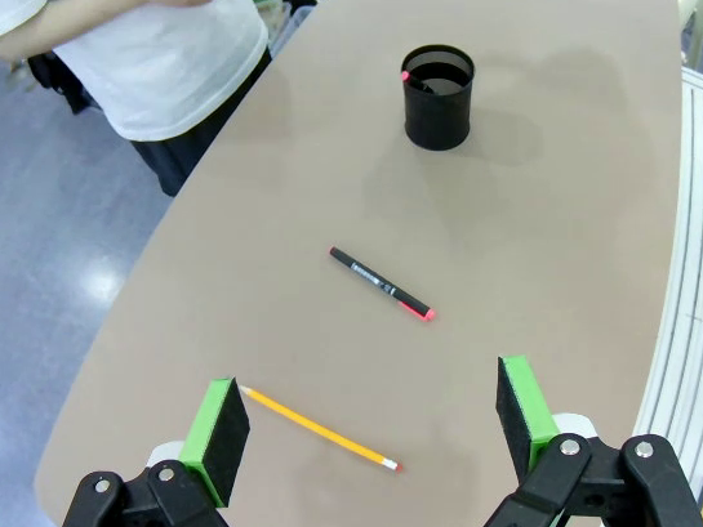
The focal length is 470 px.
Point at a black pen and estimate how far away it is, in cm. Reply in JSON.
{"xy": [381, 285], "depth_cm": 49.0}
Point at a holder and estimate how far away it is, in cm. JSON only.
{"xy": [439, 99], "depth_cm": 48.2}
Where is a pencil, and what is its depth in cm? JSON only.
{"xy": [319, 428], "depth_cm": 43.6}
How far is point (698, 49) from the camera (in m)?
0.991
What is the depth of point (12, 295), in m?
1.695
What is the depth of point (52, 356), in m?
1.552
